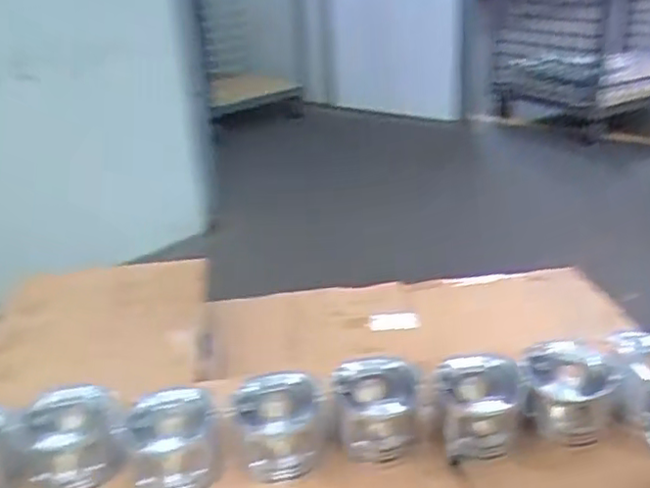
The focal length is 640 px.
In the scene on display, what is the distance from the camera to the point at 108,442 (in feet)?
2.47

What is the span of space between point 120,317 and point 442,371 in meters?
0.62

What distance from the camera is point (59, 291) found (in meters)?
1.15

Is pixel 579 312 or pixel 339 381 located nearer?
pixel 339 381

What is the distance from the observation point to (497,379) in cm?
84.5

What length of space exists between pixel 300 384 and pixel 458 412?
20.0 centimetres

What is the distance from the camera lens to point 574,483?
0.75 meters

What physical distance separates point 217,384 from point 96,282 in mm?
395

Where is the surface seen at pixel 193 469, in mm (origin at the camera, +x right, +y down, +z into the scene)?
(-150, 258, 730)

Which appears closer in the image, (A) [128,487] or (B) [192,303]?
(A) [128,487]

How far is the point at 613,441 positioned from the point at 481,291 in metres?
0.67

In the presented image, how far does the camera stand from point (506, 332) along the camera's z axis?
147.2 centimetres

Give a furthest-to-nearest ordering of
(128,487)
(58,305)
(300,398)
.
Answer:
(58,305) → (300,398) → (128,487)

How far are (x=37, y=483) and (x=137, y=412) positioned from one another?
0.432 feet

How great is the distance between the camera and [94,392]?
79.4 cm

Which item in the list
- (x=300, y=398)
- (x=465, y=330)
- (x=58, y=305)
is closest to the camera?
(x=300, y=398)

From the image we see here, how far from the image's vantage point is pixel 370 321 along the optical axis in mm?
1307

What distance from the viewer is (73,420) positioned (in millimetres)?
780

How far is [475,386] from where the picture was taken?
84.9 centimetres

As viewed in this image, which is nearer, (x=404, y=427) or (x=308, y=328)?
(x=404, y=427)

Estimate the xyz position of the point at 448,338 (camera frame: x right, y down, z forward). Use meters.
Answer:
(0.271, 0.207, 1.400)

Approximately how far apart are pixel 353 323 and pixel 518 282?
0.40 meters

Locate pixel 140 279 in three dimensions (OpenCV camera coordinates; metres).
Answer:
(-0.369, 0.071, 1.278)
